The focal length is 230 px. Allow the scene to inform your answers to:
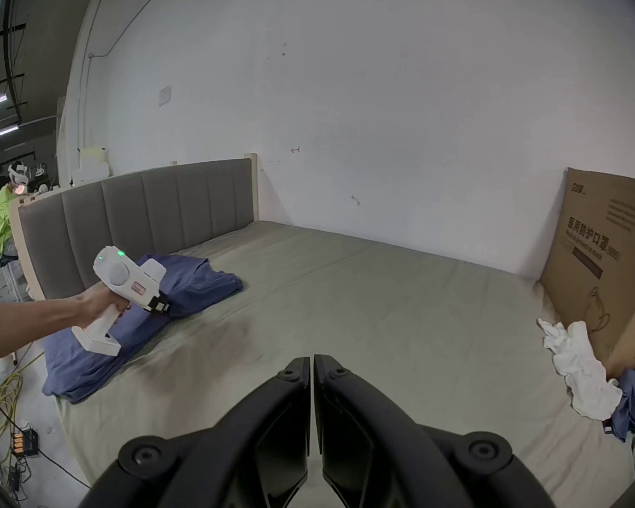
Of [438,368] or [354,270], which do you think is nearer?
[438,368]

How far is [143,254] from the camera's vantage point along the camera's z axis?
2.471 feet

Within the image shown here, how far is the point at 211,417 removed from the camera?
290mm

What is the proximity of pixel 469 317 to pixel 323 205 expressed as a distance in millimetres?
823

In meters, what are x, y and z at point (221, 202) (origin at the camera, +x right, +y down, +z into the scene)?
(-0.467, -0.252, 1.067)

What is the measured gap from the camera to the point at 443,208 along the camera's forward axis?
872 millimetres

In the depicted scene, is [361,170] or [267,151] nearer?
[361,170]

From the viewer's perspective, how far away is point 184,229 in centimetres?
90.6

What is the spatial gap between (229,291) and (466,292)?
2.369 feet

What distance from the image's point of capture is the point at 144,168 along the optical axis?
192.8 cm

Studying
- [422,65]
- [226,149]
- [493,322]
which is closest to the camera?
[493,322]

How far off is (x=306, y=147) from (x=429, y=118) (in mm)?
584

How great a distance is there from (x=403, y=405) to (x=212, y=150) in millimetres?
1654

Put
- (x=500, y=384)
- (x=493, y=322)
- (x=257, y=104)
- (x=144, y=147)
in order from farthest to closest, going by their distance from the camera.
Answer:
1. (x=144, y=147)
2. (x=257, y=104)
3. (x=493, y=322)
4. (x=500, y=384)

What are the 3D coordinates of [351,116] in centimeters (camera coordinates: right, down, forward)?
(15.2, -61.1, 91.9)

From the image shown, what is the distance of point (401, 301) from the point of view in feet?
2.004

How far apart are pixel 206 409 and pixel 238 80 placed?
155.2cm

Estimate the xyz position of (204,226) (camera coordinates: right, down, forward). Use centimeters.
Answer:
(-52.6, -13.1, 100.6)

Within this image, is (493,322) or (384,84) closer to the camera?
(493,322)

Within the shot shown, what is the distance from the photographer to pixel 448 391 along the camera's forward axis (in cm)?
33.8

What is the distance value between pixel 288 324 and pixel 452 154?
2.832 ft

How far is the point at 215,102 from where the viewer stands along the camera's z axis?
1.230 meters

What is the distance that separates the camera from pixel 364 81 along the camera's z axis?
0.828 meters
